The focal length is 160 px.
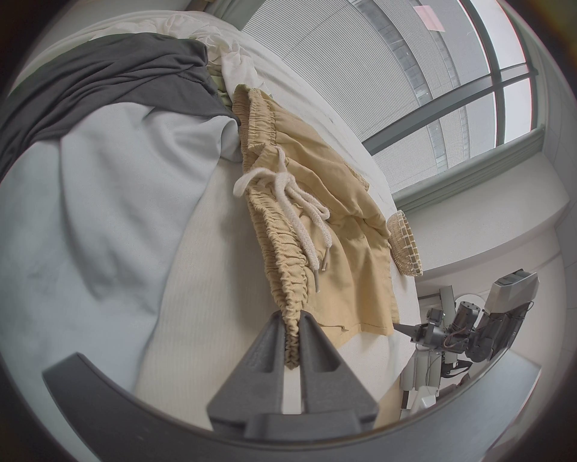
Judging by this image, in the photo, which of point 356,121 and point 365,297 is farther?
point 356,121

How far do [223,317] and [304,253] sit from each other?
0.08m

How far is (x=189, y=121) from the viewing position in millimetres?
110

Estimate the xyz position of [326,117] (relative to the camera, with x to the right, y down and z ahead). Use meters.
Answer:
(0.150, -0.447, 0.517)

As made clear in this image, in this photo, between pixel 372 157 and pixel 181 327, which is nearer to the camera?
pixel 181 327

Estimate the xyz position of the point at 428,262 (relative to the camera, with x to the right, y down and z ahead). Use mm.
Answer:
(1661, 358, 1432)

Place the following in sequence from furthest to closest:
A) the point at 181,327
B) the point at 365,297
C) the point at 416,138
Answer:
the point at 416,138 > the point at 365,297 > the point at 181,327

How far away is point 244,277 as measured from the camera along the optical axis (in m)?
0.13

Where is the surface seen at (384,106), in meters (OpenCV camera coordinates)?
(0.784, -1.023, 0.918)

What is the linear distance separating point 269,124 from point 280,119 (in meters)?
0.02

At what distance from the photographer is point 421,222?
61.65 inches

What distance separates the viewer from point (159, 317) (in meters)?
0.08

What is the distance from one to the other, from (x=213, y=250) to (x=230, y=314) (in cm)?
5.5

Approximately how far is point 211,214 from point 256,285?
77 millimetres

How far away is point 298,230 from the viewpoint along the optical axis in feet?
0.34

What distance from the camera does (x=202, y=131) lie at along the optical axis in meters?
0.12

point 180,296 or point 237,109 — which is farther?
point 237,109

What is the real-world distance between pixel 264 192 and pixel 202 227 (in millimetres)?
60

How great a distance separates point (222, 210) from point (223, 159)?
63 millimetres

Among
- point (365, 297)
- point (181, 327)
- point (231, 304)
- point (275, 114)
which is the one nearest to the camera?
point (181, 327)

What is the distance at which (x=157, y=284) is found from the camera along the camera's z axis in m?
0.08

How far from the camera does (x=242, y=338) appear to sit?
0.11m

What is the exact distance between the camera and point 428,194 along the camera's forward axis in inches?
54.45
